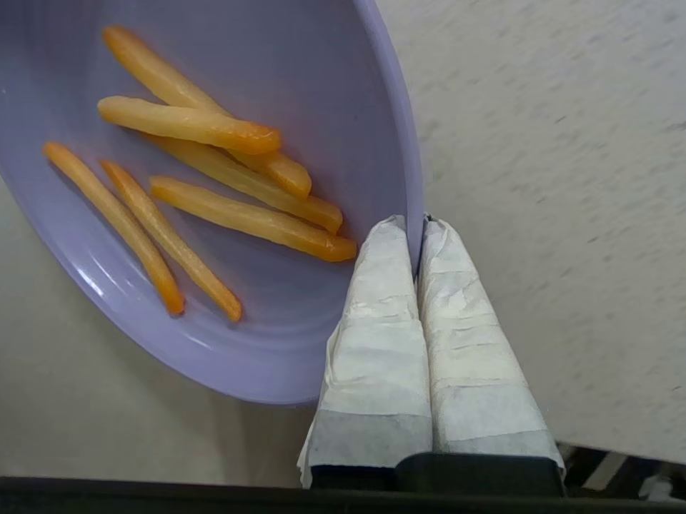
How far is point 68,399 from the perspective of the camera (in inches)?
13.25

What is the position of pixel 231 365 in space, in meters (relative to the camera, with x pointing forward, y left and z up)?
(0.213, 0.051, -0.050)

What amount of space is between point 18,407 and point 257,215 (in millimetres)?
295

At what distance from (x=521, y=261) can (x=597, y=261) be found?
35 millimetres

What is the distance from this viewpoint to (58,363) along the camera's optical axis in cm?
32.1

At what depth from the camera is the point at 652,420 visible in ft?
0.814

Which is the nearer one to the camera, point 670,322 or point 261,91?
point 261,91

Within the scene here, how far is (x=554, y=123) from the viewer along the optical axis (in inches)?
7.48

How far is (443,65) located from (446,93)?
0.012m

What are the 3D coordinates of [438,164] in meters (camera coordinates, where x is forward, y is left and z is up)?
(0.209, -0.044, 0.042)

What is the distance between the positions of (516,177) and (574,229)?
1.50 inches

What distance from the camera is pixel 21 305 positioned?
303 millimetres

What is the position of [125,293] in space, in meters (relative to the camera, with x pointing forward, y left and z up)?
(0.227, 0.104, -0.018)

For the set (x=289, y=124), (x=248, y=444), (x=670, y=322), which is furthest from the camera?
(x=248, y=444)

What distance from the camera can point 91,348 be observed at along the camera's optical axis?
311 mm

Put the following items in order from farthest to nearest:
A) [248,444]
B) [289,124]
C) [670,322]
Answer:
[248,444] → [670,322] → [289,124]

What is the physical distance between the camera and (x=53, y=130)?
20.8 cm

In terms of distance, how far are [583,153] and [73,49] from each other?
0.710 feet

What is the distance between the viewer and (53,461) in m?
0.378

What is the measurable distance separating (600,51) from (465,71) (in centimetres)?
5.2

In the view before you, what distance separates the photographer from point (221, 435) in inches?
13.08

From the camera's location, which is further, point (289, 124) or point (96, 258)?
point (96, 258)

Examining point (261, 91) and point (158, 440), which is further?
point (158, 440)
